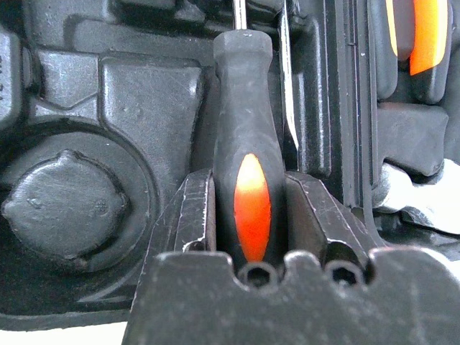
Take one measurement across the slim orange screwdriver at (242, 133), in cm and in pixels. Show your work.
Actual size ≈ 1.7 cm
Endpoints: (218, 134), (275, 133)
Apparent size = √((275 - 218)² + (134 - 133)²) = 57 px
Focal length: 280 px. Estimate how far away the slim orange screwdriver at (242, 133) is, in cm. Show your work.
Distance from the camera = focal length × actual size / apparent size = 280 × 1.7 / 57 = 8.4 cm
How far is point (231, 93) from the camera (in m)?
0.085
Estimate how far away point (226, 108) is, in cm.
8.5
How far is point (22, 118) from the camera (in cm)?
8.1
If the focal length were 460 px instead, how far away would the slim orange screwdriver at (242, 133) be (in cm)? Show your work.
Distance from the camera = focal length × actual size / apparent size = 460 × 1.7 / 57 = 13.7 cm
